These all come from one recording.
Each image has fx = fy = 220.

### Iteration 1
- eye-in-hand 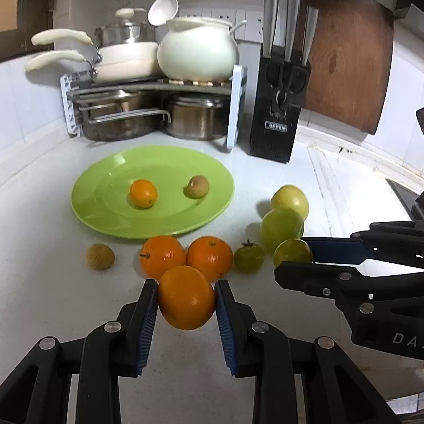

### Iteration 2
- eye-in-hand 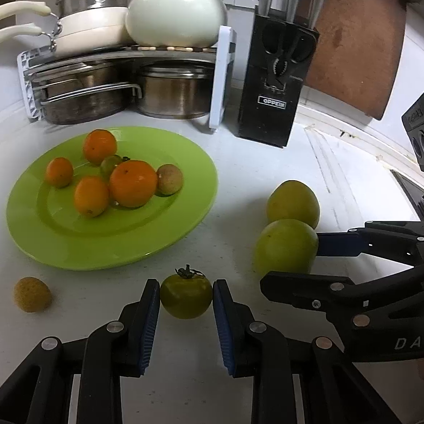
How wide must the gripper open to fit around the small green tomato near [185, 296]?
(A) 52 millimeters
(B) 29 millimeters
(B)
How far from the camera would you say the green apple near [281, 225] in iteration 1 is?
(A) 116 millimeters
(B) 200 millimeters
(B)
